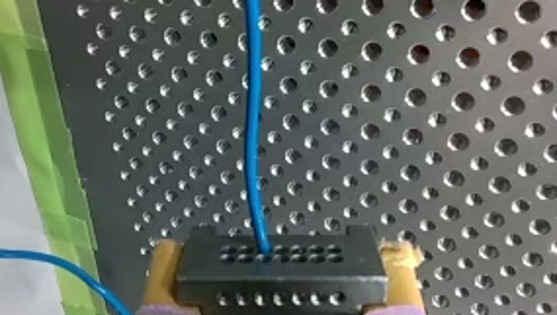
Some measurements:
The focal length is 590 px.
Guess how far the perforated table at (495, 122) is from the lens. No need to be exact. 26 cm
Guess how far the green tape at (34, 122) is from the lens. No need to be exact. 36 cm
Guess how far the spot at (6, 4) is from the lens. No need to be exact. 32 cm
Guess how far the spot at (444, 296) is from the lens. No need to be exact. 32 cm
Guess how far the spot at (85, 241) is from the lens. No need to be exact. 41 cm
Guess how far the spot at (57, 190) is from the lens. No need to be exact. 39 cm
